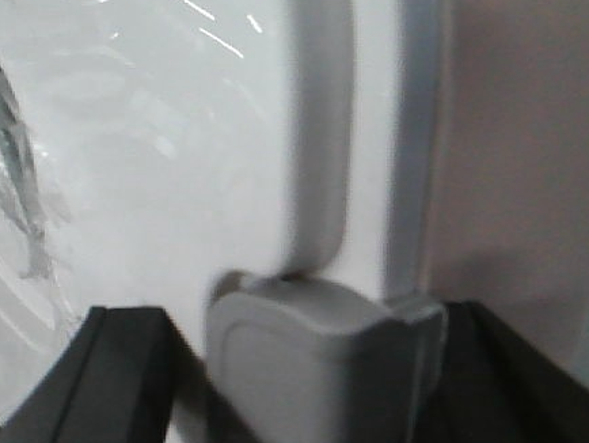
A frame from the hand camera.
Q: How far into the scene is point (447, 6), counting from the camera?
A: Its depth is about 79 mm.
Q: How far into the scene is point (517, 238), counting from the camera?
A: Its depth is about 105 mm.
Q: How far into the scene is point (288, 370), counting from the camera?
A: Its depth is about 91 mm.
Q: How far into the scene is point (433, 22), counting from the camera?
A: Its depth is about 79 mm.
